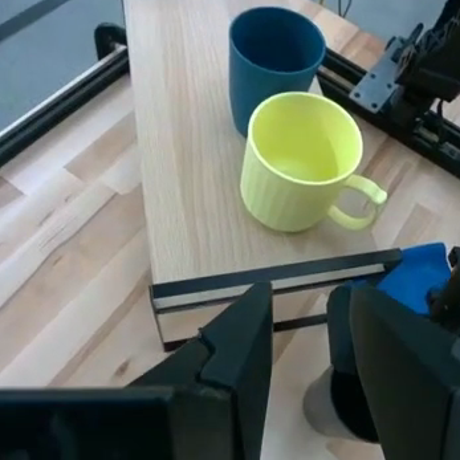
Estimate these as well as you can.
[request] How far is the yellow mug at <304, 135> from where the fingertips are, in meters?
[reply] I'd put it at 0.270m.
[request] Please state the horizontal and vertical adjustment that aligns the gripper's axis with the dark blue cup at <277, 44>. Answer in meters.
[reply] You'd move 0.008m left and 0.077m up.
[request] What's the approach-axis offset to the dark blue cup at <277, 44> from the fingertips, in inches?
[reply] 12.6in more.
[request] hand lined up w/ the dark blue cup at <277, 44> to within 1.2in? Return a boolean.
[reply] false
